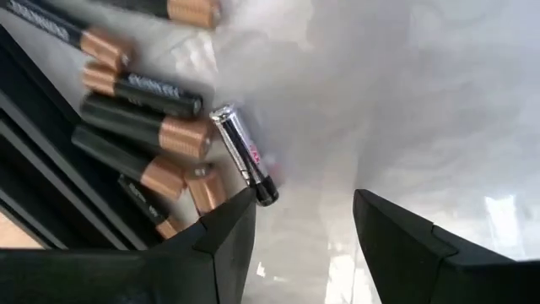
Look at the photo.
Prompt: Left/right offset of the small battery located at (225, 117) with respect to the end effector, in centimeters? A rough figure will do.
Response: left: 3 centimeters

